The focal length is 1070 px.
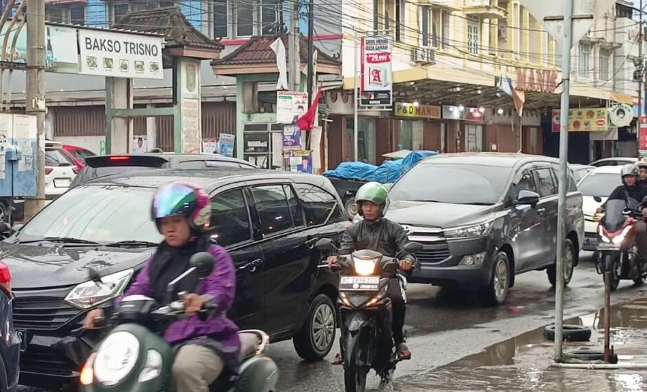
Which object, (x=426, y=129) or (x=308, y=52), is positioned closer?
(x=308, y=52)

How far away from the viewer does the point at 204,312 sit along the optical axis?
4770mm

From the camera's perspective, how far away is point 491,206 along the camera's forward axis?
44.3 ft

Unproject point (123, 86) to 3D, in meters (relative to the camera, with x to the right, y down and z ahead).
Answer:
(-5.75, -3.14, 30.70)

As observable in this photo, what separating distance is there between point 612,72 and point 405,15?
22.4 m

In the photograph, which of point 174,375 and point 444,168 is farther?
point 444,168

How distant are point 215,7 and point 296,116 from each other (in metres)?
16.7

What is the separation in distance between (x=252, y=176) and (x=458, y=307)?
5.04 m

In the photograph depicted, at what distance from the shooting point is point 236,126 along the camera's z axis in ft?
118

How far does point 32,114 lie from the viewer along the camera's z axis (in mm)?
20899

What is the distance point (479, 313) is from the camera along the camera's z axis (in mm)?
12828

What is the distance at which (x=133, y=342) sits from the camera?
4.34 m

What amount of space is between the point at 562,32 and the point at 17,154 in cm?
1508

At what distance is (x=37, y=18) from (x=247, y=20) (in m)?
20.6

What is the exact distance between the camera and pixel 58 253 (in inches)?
310

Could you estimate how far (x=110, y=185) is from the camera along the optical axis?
901 centimetres

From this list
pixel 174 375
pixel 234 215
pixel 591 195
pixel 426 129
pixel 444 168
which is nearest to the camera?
pixel 174 375

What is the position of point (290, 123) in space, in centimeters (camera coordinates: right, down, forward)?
(-79, -171, 2537)

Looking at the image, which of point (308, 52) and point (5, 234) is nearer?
point (5, 234)

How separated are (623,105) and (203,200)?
46981 millimetres

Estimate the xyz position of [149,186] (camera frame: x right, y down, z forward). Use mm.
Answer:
(-1441, -79, 8830)

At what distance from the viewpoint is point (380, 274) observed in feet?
25.7

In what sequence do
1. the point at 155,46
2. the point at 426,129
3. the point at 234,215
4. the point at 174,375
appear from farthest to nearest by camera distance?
the point at 426,129 > the point at 155,46 > the point at 234,215 > the point at 174,375
